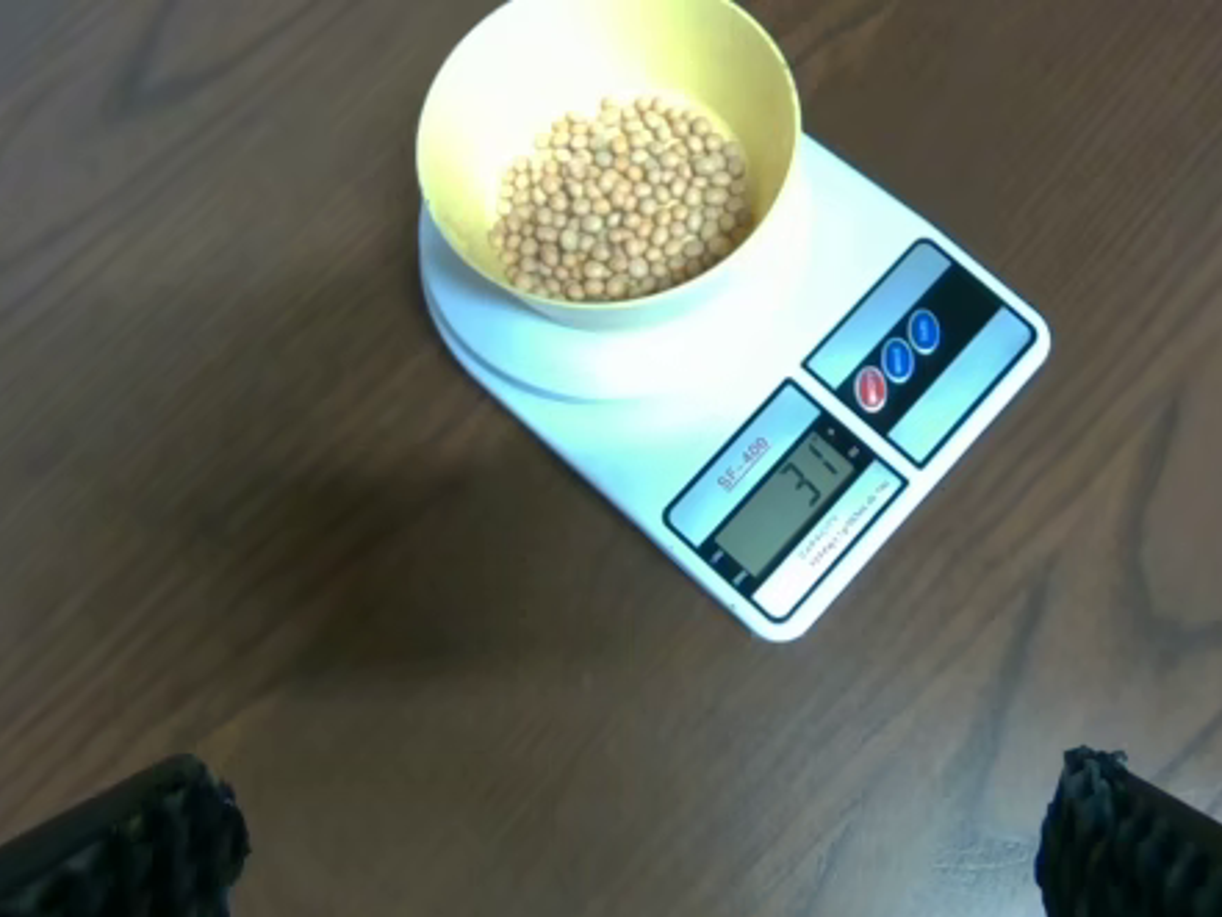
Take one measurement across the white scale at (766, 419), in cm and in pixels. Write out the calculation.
Real span ≈ 15.1 cm
Edges: (576, 467), (844, 164)
Span in pixels = √((844 - 576)² + (467 - 164)²) = 405 px
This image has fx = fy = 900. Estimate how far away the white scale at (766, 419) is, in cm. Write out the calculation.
Distance from the camera = focal length × real span / span in pixels = 900 × 15.1 / 405 = 33.6 cm
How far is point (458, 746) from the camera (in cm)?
31.5
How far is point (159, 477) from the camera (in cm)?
35.3
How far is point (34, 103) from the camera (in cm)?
40.8
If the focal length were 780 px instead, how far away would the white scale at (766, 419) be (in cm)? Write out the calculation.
Distance from the camera = focal length × real span / span in pixels = 780 × 15.1 / 405 = 29.1 cm
